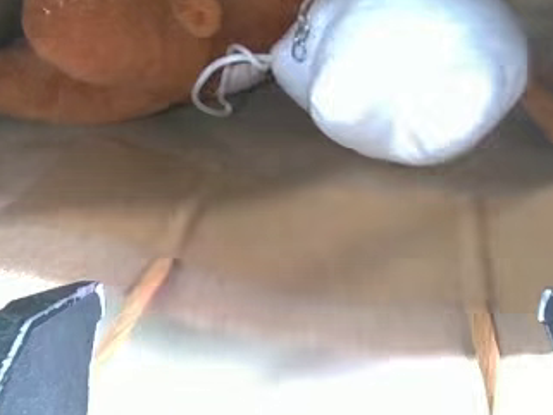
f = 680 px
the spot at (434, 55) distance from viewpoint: 0.176 m
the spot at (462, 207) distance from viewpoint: 0.186 m
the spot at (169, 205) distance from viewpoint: 0.189 m
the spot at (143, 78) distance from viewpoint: 0.197 m
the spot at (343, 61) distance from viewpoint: 0.180 m
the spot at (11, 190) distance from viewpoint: 0.186 m
